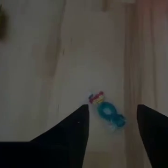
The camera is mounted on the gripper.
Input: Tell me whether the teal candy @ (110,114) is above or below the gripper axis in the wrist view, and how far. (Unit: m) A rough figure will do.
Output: The vertical component of the teal candy @ (110,114)'s offset from the gripper axis, in the wrist image, is 0.06 meters down.
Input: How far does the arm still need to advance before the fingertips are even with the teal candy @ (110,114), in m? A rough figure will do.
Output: Moving straight along its axis, the tool tip reaches the level of the teal candy @ (110,114) after 0.09 meters.
